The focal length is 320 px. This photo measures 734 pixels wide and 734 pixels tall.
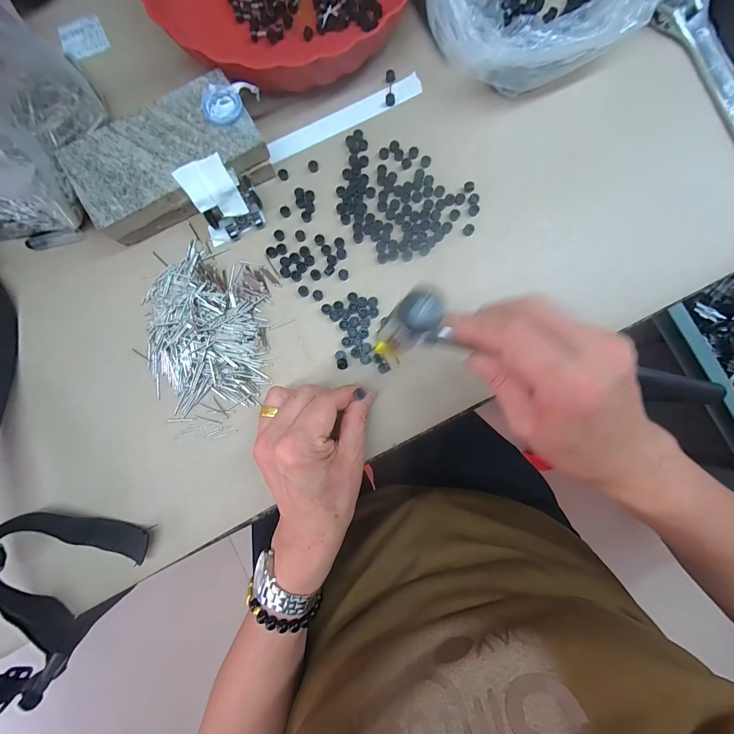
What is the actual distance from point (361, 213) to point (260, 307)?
0.12 metres

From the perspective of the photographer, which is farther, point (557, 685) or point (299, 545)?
point (299, 545)

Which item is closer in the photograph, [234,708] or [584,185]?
[234,708]

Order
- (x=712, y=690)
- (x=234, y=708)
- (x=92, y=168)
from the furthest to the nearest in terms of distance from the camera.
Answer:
1. (x=92, y=168)
2. (x=234, y=708)
3. (x=712, y=690)

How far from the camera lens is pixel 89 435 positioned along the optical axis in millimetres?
277

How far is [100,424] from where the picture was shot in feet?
0.91

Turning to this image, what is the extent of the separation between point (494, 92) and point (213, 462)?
41.3cm

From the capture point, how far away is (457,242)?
0.943 feet

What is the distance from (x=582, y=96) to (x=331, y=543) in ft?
1.48

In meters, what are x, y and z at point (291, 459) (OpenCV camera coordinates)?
(-0.048, 0.058, 0.202)

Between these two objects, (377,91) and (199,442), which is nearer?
(199,442)

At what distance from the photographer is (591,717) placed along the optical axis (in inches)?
5.86

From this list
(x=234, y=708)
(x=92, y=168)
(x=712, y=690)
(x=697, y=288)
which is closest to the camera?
(x=712, y=690)

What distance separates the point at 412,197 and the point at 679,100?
0.880 feet

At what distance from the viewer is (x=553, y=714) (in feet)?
0.50

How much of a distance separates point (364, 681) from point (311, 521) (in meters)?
0.10

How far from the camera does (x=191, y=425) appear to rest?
268 mm

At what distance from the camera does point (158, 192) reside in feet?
0.83

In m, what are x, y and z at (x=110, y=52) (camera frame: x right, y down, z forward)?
(-0.249, -0.305, 0.312)

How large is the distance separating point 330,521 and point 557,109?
412mm

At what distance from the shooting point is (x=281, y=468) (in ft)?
0.68

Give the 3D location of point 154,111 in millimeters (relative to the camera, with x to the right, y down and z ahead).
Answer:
(-172, -207, 260)

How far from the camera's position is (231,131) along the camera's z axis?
0.26m
